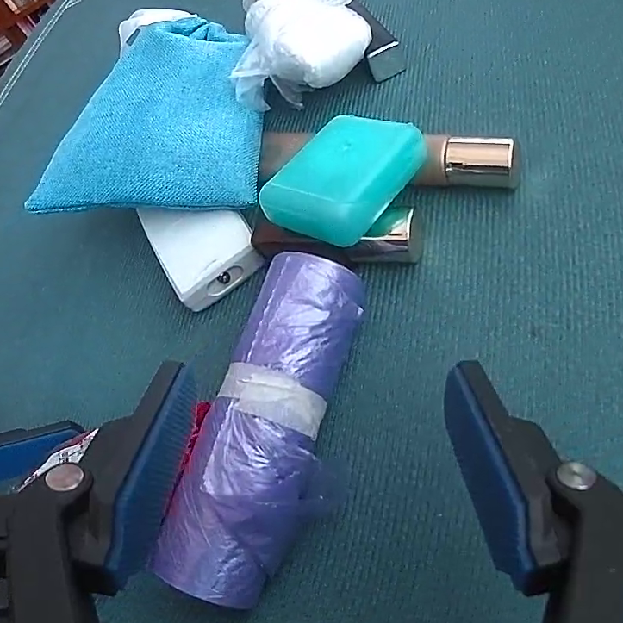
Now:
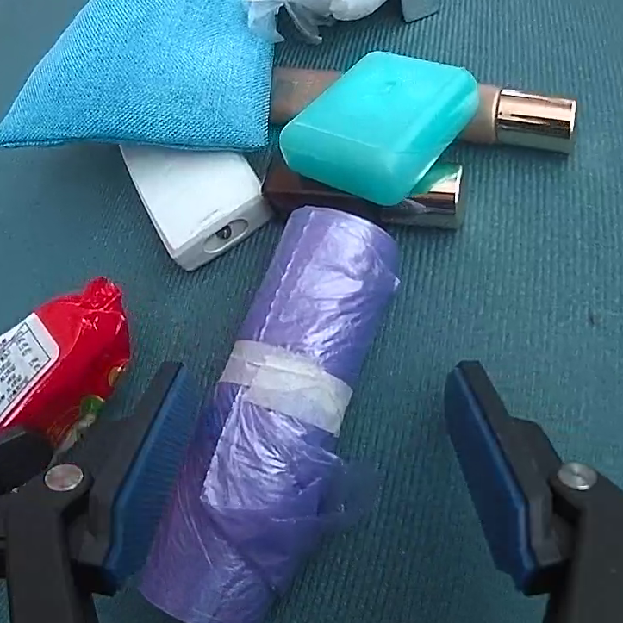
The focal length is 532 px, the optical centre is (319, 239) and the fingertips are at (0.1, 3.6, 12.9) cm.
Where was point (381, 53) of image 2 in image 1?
[344, 117]
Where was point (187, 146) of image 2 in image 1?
[189, 206]
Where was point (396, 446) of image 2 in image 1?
[366, 449]
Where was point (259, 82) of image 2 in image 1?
[248, 148]
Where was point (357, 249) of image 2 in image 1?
[323, 285]
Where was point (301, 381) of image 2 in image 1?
[280, 393]
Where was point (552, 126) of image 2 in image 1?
[493, 166]
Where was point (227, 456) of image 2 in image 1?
[221, 454]
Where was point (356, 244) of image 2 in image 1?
[323, 281]
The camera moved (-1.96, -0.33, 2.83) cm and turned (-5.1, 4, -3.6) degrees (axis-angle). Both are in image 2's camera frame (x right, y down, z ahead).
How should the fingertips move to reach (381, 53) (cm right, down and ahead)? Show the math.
In image 1: (344, 117)
Lens distortion: small
With the camera's turn undone = (344, 117) rotated by (5.1, -4, 3.6) degrees = (316, 67)
Parallax in x = 316 - 381 = -65 px
Pixels from centre = 316 - 319 = -3 px
Depth = (focal length * move right - pixels from centre * move ahead) / parallax = (532 * (-1.96) - (-3) * 2.83) / (-65) = (-1042.72 - (-8.49)) / (-65) = -1034.23 / (-65) = 15.9 cm
Right of the camera: about 1.9 cm
Down from the camera: about -5.8 cm
Offset = (right, down, depth) - fingertips = (1.9, -5.8, 15.9) - (0.1, 3.6, 12.9) = (1.8, -9.4, 3.0) cm
Is that point where the fingertips would close? no
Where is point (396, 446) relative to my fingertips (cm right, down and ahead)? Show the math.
In image 1: (366, 449)
Lens distortion: noticeable, but triangulation still works here
With the camera's turn undone = (366, 449) rotated by (5.1, -4, 3.6) degrees = (317, 397)
Parallax in x = 317 - 396 = -79 px
Pixels from centre = 317 - 319 = -2 px
Depth = (focal length * move right - pixels from centre * move ahead) / parallax = (532 * (-1.96) - (-2) * 2.83) / (-79) = (-1042.72 - (-5.66)) / (-79) = -1037.06 / (-79) = 13.1 cm
Right of the camera: about 2.0 cm
Down from the camera: about 5.4 cm
Offset = (right, down, depth) - fingertips = (2.0, 5.4, 13.1) - (0.1, 3.6, 12.9) = (1.9, 1.8, 0.2) cm
Is that point where the fingertips would close? maybe
